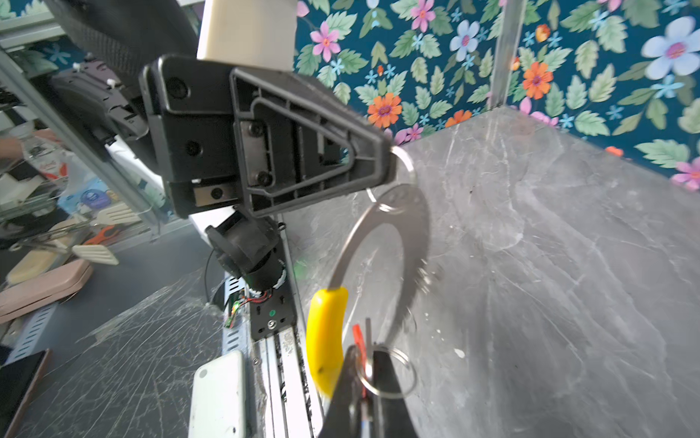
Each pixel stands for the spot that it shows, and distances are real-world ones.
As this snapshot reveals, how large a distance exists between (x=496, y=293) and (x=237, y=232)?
390 mm

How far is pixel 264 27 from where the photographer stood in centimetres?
13.0

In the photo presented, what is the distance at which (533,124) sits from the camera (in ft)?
2.102

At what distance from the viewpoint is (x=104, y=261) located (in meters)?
0.594

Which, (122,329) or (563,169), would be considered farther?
(563,169)

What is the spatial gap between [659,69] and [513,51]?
0.336m

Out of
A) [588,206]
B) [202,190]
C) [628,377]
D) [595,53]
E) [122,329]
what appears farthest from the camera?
[595,53]

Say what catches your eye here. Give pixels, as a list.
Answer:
- sleeve (324, 338)
- hoop (406, 160)

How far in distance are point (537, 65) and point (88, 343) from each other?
111.5 cm

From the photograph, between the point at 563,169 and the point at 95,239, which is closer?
the point at 563,169

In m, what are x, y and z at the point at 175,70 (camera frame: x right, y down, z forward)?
(-0.067, -0.054, 0.102)

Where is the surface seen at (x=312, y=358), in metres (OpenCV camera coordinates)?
(-0.016, 0.059, 0.117)

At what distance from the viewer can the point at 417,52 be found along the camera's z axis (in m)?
0.640

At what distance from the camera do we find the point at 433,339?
354mm

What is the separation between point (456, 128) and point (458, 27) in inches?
9.28

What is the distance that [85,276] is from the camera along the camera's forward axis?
569 mm

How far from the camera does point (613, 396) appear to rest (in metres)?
0.271

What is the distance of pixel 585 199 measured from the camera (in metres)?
0.449
